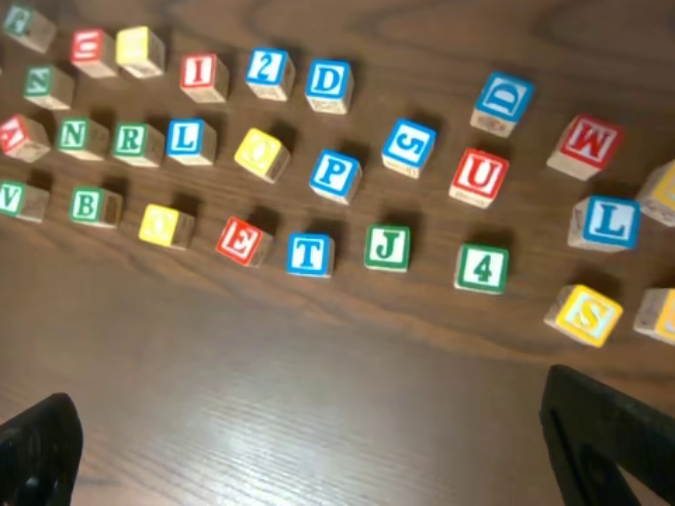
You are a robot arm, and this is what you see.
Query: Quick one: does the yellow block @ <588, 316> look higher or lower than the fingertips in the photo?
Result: higher
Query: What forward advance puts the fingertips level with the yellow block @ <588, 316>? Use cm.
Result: 17.5 centimetres
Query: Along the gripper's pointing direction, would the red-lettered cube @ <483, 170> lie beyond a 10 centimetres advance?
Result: yes
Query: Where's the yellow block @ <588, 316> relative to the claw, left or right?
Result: right
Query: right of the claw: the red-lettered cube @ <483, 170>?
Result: yes
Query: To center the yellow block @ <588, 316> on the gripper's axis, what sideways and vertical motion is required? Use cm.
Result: right: 18.6 centimetres, down: 8.7 centimetres
